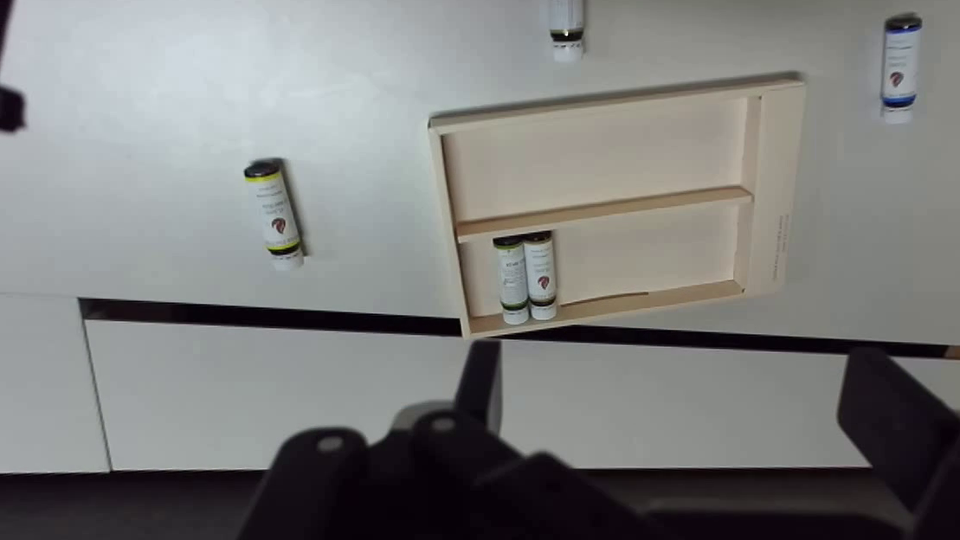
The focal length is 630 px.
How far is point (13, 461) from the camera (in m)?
0.535
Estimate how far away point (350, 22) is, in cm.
42.5
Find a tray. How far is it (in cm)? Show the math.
Location: (774, 175)
Opposite edges: (442, 227), (796, 183)
Size in pixels = √((796 − 442)² + (227 − 183)²) = 357 px
True size ≈ 29.0 cm
Distance from the camera = focal length × true size / size in pixels = 630 × 29.0 / 357 = 51.2 cm
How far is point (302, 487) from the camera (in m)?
0.096
